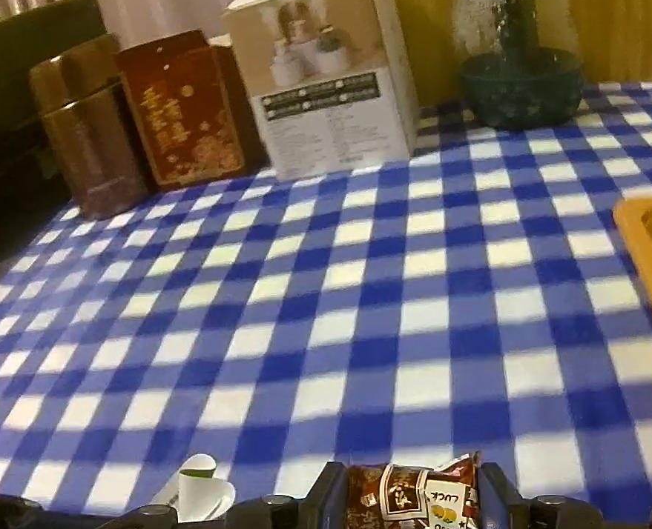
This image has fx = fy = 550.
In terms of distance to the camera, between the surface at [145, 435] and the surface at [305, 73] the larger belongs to the surface at [305, 73].
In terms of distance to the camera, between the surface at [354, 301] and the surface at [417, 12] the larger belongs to the surface at [417, 12].
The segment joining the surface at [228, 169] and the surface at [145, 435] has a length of 35 cm.
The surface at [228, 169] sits 58 cm from the camera.
